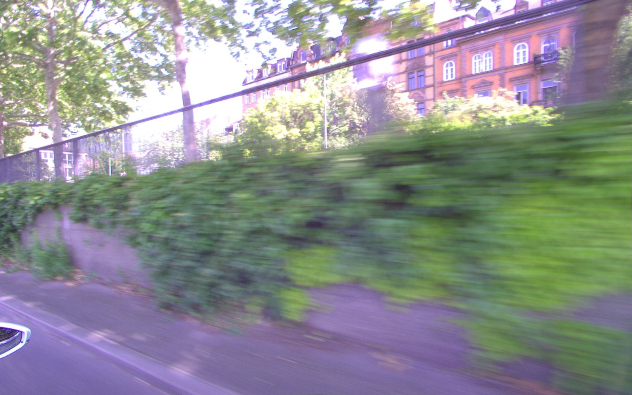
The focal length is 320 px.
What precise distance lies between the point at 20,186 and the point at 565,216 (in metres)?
9.88

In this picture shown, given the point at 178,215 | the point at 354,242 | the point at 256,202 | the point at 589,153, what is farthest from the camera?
the point at 178,215

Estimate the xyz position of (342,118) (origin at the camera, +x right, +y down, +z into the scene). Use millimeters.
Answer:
(273, -850, 3378)

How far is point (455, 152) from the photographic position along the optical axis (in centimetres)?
251

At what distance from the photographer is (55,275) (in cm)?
590

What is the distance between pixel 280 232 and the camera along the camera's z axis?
308 cm

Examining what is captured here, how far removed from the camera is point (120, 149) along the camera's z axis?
18.8 feet

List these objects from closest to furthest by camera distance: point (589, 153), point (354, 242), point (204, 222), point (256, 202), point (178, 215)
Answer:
point (589, 153), point (354, 242), point (256, 202), point (204, 222), point (178, 215)

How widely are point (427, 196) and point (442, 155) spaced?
326mm

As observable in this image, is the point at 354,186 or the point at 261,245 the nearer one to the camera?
the point at 354,186

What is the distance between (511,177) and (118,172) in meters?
6.00

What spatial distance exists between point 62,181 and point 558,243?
7608mm

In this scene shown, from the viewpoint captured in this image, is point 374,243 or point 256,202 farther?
point 256,202

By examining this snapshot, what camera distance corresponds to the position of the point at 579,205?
7.02 feet

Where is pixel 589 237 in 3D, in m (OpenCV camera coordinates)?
(1.79, 0.21, 2.12)

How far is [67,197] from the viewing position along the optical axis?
6.02 meters

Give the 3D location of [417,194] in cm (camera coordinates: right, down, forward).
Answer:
(82, -7, 260)

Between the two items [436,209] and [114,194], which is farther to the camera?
[114,194]

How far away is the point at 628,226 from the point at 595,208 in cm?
20

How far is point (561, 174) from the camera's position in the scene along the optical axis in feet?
7.17

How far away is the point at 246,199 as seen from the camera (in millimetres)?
2986

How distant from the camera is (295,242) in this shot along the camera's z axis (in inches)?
137

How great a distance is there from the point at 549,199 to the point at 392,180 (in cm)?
107
